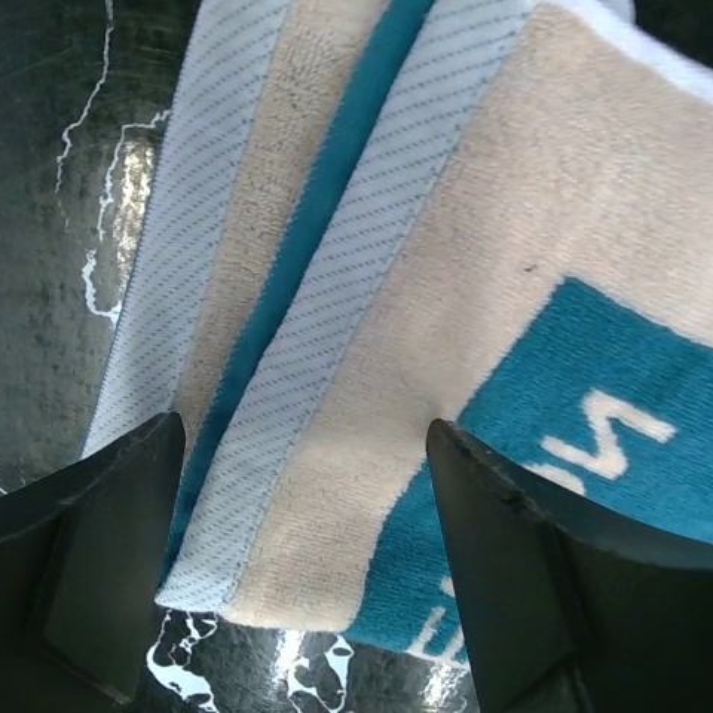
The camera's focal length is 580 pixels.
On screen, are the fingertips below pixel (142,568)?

No.

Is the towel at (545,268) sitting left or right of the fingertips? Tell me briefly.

My answer: right.

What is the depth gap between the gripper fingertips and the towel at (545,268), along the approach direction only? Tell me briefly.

24mm in the pointing direction.

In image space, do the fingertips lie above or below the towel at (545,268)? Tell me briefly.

The fingertips appear below the towel at (545,268) in the image.

